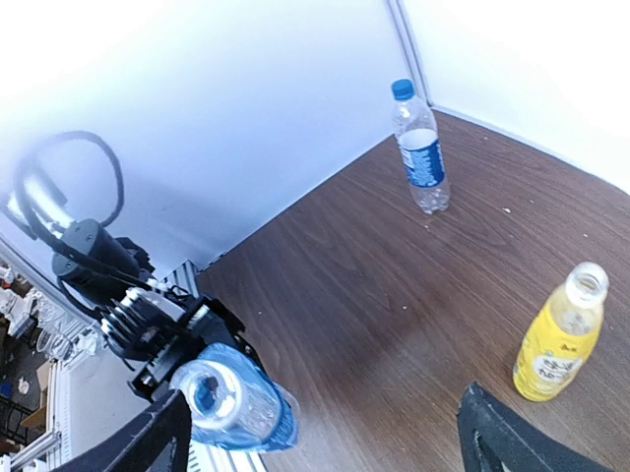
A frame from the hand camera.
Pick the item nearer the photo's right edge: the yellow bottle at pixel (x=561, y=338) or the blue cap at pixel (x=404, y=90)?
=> The yellow bottle
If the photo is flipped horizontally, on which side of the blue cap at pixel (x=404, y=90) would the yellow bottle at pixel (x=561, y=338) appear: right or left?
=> Left
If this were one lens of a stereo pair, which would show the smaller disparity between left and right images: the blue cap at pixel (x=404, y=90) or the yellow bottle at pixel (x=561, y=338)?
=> The blue cap
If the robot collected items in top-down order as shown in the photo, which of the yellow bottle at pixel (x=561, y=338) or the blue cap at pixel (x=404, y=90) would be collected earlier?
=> The blue cap
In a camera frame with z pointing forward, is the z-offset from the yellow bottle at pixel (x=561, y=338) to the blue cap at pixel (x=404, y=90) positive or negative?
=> Positive
